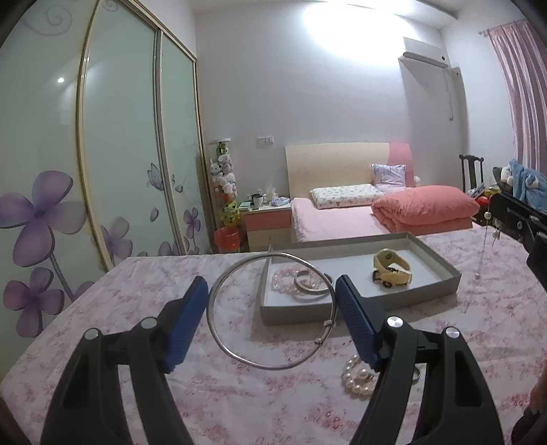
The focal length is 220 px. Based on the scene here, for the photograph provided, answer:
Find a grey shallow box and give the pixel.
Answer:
(436, 258)

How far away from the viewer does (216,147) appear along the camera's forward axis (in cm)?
209.7

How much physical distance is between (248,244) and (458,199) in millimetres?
1915

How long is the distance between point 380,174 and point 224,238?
171.5 cm

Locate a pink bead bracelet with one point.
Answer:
(282, 279)

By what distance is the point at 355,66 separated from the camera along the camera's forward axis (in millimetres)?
1877

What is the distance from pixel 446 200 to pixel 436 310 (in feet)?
3.961

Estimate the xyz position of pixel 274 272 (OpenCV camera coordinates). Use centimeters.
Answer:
(0.1, 9.5, 41.1)

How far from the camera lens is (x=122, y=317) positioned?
0.939ft

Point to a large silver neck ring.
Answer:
(231,343)

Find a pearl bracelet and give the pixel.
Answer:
(358, 378)

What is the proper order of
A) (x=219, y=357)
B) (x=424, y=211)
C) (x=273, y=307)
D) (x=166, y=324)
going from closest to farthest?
(x=166, y=324), (x=219, y=357), (x=273, y=307), (x=424, y=211)

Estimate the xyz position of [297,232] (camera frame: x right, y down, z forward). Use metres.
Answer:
(0.171, 0.072, 1.521)

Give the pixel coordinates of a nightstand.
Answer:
[266,224]

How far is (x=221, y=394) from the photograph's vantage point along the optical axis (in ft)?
0.561

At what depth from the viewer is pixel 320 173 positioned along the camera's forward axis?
2.176 m

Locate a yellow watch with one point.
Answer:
(392, 268)

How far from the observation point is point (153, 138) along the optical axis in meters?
1.284

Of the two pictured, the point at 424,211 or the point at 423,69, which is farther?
the point at 423,69

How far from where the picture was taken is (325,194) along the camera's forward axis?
1.946 meters

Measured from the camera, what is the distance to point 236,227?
2178mm

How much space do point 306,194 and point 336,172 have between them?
1.326 ft

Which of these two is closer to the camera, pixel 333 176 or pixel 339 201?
pixel 339 201
